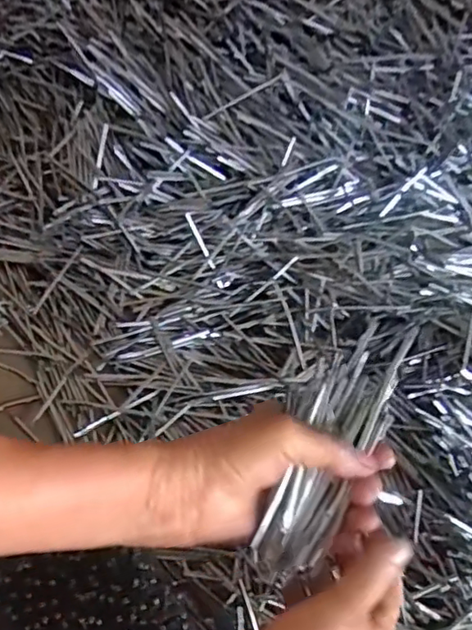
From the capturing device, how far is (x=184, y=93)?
77.2 centimetres

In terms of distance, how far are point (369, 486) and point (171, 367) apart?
1.133 feet

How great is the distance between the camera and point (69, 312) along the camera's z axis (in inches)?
26.33

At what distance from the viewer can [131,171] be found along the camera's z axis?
0.734 meters

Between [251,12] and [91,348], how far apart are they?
16.72 inches

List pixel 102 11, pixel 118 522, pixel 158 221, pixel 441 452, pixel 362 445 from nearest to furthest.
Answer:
pixel 118 522 → pixel 362 445 → pixel 441 452 → pixel 158 221 → pixel 102 11

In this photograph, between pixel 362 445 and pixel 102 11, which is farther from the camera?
pixel 102 11

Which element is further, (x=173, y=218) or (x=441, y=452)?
(x=173, y=218)

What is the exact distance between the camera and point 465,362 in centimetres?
66.7

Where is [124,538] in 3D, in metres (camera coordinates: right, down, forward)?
(-0.063, 0.127, 0.317)

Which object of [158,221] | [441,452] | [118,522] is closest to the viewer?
[118,522]

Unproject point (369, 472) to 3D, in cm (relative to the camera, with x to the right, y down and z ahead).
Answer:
(7.4, 9.1, 33.6)

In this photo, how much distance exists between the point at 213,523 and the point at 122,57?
0.622 metres

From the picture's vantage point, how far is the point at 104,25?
2.651 feet

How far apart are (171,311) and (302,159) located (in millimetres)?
226

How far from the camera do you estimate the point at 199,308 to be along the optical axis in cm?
70.4

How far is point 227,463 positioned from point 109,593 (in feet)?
0.525

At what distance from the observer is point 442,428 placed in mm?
597

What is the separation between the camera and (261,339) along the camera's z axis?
0.685m

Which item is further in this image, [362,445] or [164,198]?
[164,198]

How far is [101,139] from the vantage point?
2.405 feet

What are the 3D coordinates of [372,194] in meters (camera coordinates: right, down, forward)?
(0.151, -0.123, 0.776)

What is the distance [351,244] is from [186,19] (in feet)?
1.056
